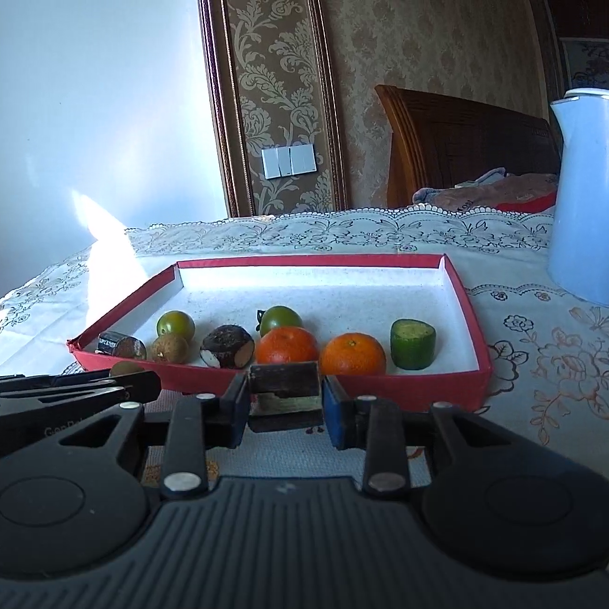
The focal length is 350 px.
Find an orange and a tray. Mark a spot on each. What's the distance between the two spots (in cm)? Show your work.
Orange: pixel (353, 352), depth ≈ 21.0 cm
Tray: pixel (337, 293), depth ≈ 35.0 cm
Difference across the image ≈ 3.9 cm
Depth difference = 35.0 − 21.0 = 14.0 cm
Straight-line distance = √(difference across the image² + depth difference²) = √(3.9² + 14.0²) = 14.5 cm
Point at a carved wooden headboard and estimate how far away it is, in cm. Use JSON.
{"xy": [447, 140], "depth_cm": 119.0}
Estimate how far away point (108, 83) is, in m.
0.733
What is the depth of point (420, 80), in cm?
117.6
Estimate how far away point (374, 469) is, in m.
0.060
